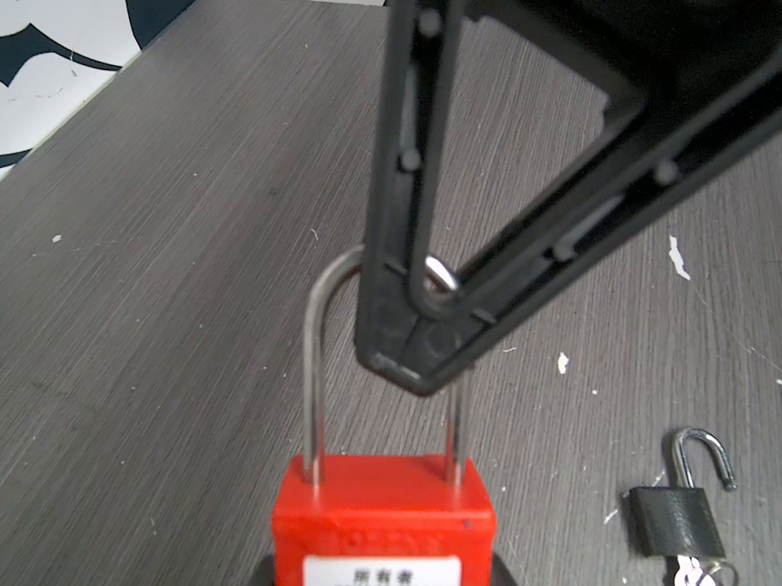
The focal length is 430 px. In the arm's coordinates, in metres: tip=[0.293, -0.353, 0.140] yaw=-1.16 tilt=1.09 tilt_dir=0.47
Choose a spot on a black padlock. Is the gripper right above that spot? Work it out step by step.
Black padlock: at (675, 522)
Where the gripper would land: (373, 585)
Gap right in the image: about 0.124 m
Gap up in the image: about 0.035 m
Image right, in the arm's axes = (cos(yaw), sin(yaw)) = (cos(-1.16), sin(-1.16)) = (0.399, -0.917)
Image up, in the arm's axes = (-sin(yaw), cos(yaw)) = (0.917, 0.399)
Move = gap right * image right + gap up * image up = 0.124 * (0.399, -0.917) + 0.035 * (0.917, 0.399) = (0.082, -0.100) m
Target = tip + move = (0.293, -0.353) + (0.082, -0.100) = (0.375, -0.453) m
Distance to move = sqrt(0.082^2 + (-0.100)^2) = 0.129 m
Lined up (within 0.02 m)? 0.129 >= 0.02, so no
